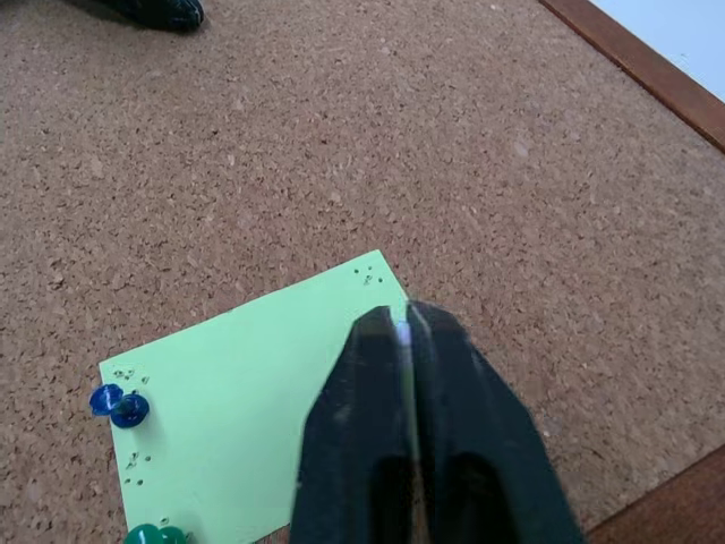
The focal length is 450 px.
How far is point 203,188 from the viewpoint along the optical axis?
0.433ft

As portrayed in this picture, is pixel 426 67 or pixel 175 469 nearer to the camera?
pixel 175 469

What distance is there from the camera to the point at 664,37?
183 millimetres

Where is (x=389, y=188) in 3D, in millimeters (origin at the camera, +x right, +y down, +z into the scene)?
(10, -26, 135)

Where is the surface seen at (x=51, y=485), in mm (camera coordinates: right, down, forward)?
(-64, 44, 92)

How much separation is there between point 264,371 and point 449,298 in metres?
0.05

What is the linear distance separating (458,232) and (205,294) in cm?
7.1

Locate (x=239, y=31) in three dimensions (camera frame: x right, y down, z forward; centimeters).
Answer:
(-4.5, -9.4, 17.1)

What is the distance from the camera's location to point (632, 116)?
157mm

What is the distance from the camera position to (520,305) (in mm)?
117

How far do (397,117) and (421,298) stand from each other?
6.8cm

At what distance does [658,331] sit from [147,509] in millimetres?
128

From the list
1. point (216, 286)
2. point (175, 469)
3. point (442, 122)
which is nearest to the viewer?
point (175, 469)

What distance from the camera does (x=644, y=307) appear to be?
0.388 feet

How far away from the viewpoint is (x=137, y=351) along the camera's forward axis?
0.349 feet

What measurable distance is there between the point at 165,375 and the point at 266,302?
2.9 cm

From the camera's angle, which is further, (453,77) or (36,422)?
(453,77)

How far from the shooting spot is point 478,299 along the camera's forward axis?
4.62 inches

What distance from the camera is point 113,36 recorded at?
16.7cm

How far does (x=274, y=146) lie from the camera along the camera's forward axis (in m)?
0.14

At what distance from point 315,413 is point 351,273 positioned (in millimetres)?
56

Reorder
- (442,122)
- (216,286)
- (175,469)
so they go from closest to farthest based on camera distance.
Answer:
(175,469) < (216,286) < (442,122)

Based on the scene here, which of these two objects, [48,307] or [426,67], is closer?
[48,307]
